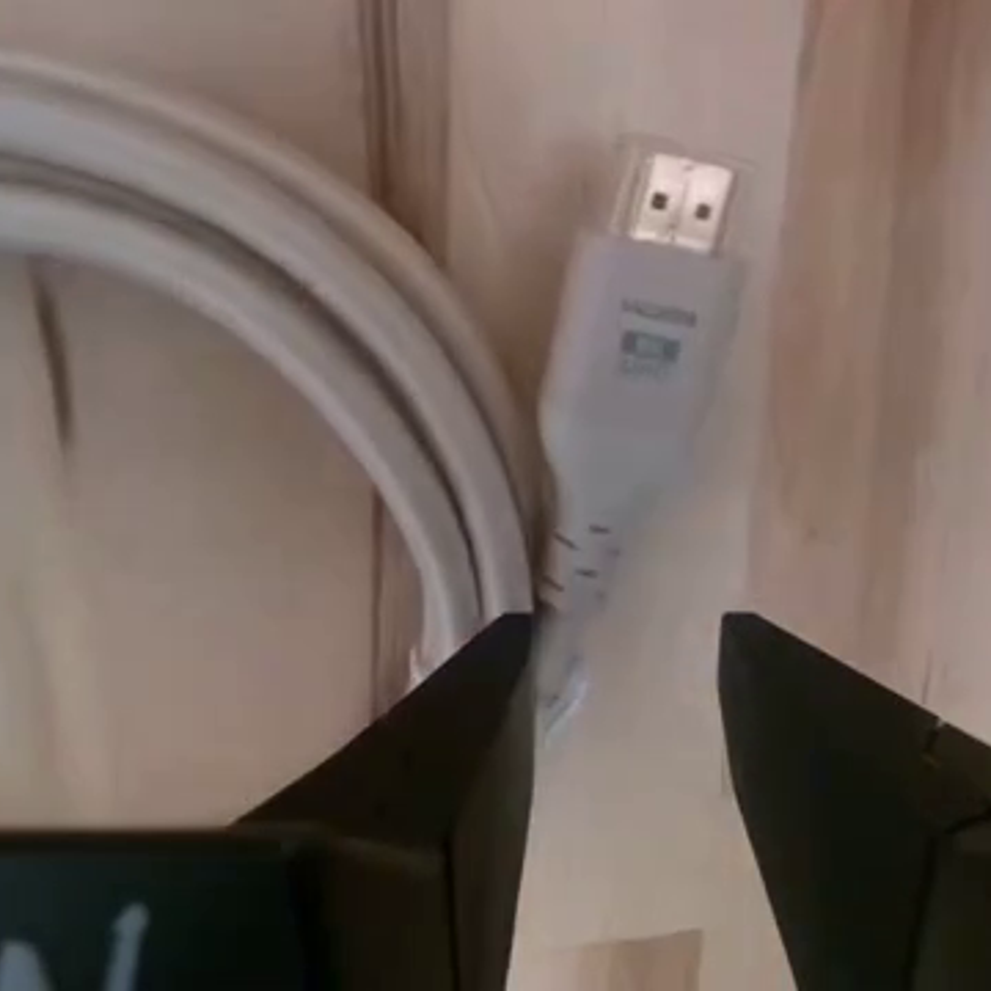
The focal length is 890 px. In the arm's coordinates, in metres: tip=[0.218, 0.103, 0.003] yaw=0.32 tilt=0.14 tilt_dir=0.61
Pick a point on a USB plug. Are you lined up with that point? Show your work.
USB plug: at (640, 298)
Going straight down, the gripper lands at: (609, 605)
Gap right in the picture ≈ 0.002 m
Gap up in the picture ≈ 0.043 m
Picture right, in the arm's axes = (cos(yaw), sin(yaw)) = (cos(0.32), sin(0.32)) = (0.949, 0.315)
Picture up, in the arm's axes = (-sin(yaw), cos(yaw)) = (-0.315, 0.949)
Move = gap right × picture right + gap up × picture up = 0.002 × (0.949, 0.315) + 0.043 × (-0.315, 0.949) = (-0.012, 0.041) m
Goal = tip + move = (0.218, 0.103) + (-0.012, 0.041) = (0.206, 0.144) m
Length of the move = √((-0.012)² + 0.041²) = 0.043 m
Lined up (within 0.02 m)? 0.043 ≥ 0.02, so no
